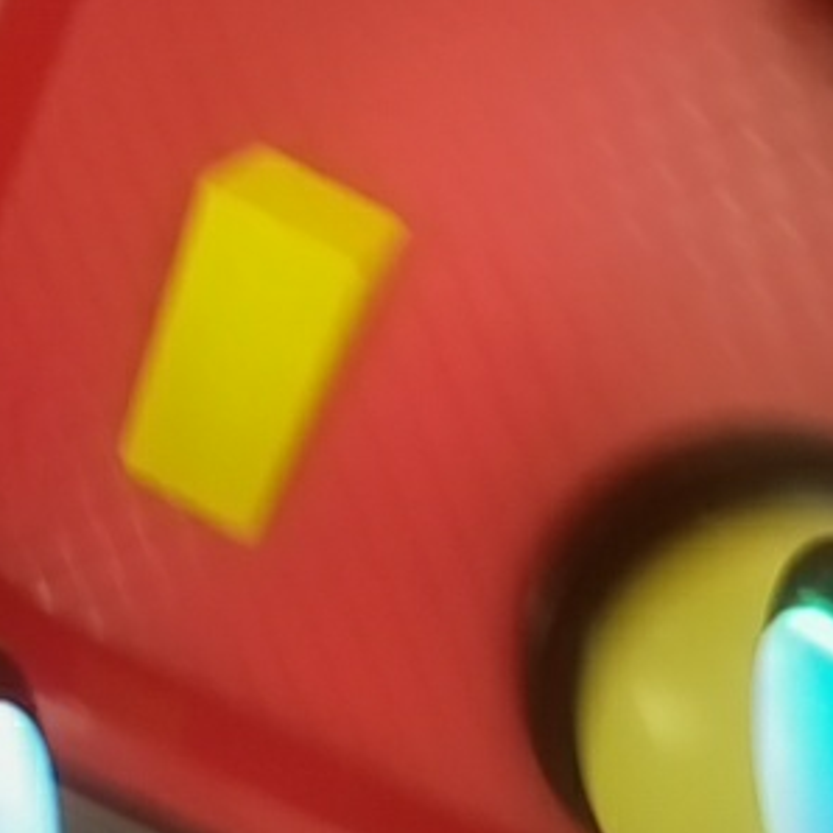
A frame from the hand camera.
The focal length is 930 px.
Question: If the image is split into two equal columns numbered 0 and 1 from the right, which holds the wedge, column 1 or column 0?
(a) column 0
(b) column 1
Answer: b

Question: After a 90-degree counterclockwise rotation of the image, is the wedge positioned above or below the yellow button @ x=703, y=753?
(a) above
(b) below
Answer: b

